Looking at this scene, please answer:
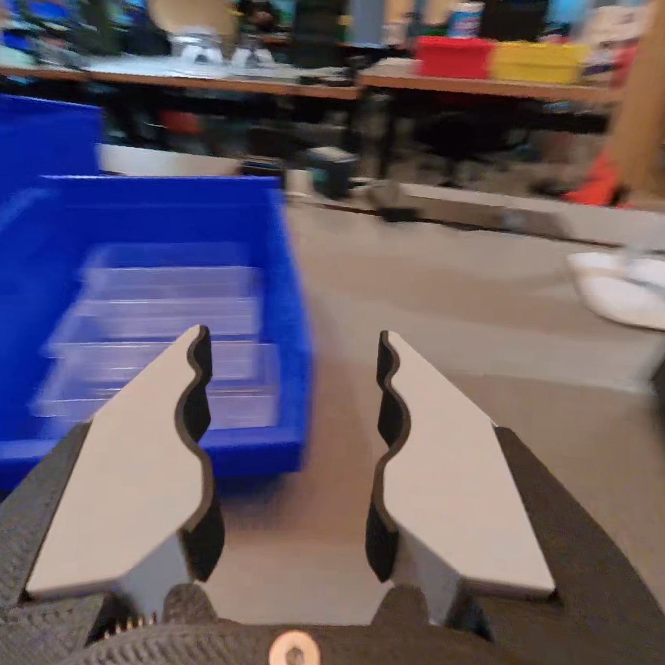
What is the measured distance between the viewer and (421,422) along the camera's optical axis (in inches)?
3.66

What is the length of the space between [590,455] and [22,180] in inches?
27.49

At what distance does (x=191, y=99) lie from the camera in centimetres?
195.7

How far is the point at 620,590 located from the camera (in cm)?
6.2

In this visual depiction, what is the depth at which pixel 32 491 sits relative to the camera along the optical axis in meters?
0.069

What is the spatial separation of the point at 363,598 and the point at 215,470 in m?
0.104

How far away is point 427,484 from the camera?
7.7cm

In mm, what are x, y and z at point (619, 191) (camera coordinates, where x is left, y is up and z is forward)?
(-1229, 592, 2013)

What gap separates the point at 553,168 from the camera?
3.812m

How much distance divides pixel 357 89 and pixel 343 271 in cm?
147.2

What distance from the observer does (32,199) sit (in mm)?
348

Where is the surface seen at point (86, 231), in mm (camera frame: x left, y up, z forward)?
(249, 98, 417)

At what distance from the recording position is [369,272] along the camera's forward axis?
504 mm

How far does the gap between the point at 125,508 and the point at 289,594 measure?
0.173 m

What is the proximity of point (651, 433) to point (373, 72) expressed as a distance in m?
1.817

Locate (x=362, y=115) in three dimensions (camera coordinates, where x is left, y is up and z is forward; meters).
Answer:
(-0.114, 0.935, 1.976)

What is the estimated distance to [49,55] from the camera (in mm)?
2054
